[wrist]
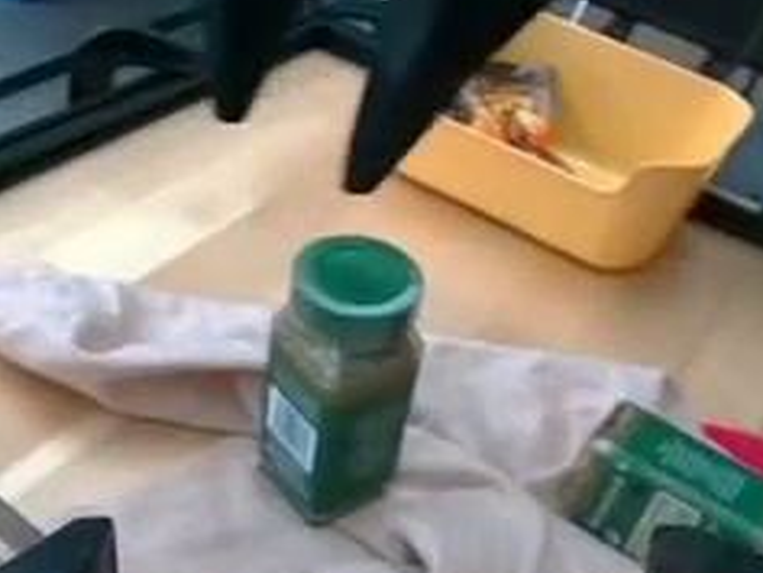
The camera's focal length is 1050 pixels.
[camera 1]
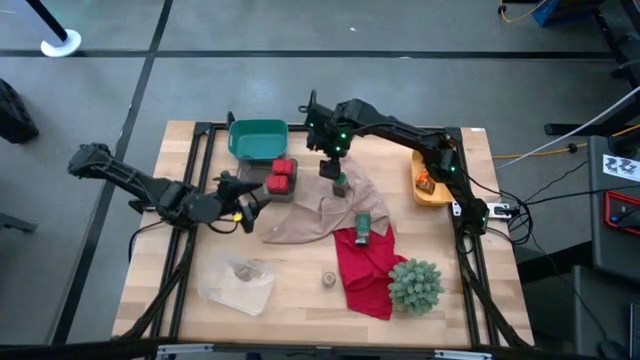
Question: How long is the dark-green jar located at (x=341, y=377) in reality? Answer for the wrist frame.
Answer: The actual length of the dark-green jar located at (x=341, y=377) is close to 0.111 metres.

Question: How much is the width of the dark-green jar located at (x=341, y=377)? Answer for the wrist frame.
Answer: For the dark-green jar located at (x=341, y=377), the width is 0.053 metres.

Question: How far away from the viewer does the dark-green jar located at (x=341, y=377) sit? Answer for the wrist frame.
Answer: The dark-green jar located at (x=341, y=377) appears at a camera distance of 0.357 metres.

